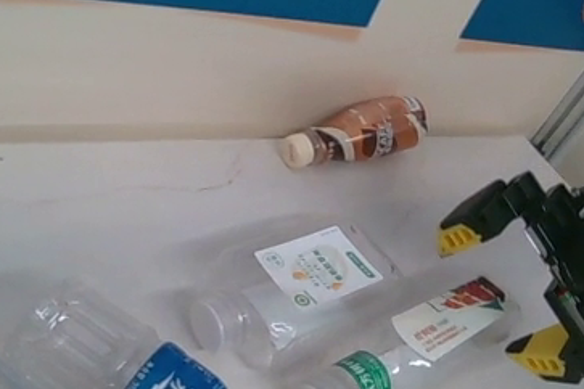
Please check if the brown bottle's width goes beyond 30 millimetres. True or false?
true
